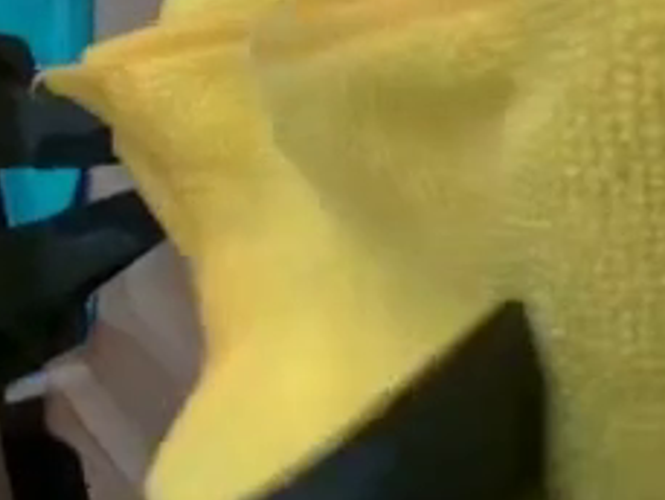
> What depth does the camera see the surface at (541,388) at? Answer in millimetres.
91
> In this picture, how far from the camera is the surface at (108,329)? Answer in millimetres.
338
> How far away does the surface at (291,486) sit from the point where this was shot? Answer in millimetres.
67
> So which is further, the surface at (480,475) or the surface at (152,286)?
surface at (152,286)
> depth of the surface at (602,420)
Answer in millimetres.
87
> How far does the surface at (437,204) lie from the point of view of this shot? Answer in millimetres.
105
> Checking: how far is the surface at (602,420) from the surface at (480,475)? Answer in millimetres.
20
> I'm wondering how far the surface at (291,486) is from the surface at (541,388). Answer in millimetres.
32
